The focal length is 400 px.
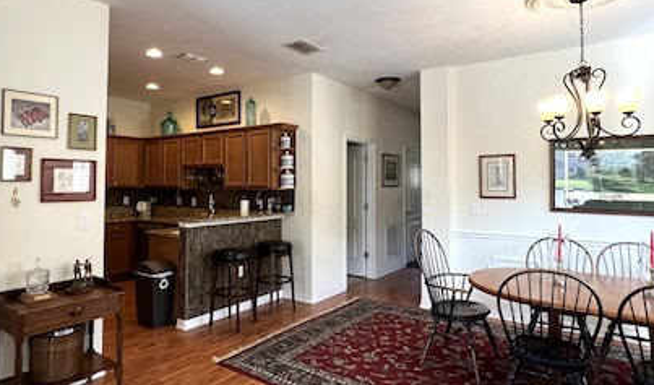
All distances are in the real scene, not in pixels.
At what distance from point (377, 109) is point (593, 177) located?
3075 millimetres

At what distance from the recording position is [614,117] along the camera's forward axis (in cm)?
404

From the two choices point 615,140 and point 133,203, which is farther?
point 133,203

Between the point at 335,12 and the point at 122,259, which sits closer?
the point at 335,12

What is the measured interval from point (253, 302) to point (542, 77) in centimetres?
375

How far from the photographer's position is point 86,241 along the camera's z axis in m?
2.71

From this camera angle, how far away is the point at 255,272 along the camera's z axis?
14.7 ft

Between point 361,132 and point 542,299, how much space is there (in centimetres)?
377

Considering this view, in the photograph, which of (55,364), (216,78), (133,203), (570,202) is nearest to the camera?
(55,364)

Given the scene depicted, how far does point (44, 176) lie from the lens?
2487mm

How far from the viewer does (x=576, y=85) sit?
4.19 metres

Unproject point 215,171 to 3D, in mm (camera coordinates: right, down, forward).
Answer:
(-1616, -280, 5568)

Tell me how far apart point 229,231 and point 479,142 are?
2928 millimetres

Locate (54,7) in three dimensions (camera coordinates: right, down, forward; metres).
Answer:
(-1.84, -1.23, 2.63)

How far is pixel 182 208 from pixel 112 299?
3881 millimetres

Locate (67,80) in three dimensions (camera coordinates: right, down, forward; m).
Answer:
(-1.78, -0.75, 2.63)

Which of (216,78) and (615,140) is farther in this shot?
(216,78)

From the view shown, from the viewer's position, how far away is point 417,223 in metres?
7.51

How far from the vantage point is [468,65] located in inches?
185

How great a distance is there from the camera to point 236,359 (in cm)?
309

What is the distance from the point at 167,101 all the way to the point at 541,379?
5939 millimetres

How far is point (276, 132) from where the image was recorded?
15.7ft

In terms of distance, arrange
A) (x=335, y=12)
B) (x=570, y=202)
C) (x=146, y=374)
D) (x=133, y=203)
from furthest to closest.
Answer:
(x=133, y=203), (x=570, y=202), (x=335, y=12), (x=146, y=374)
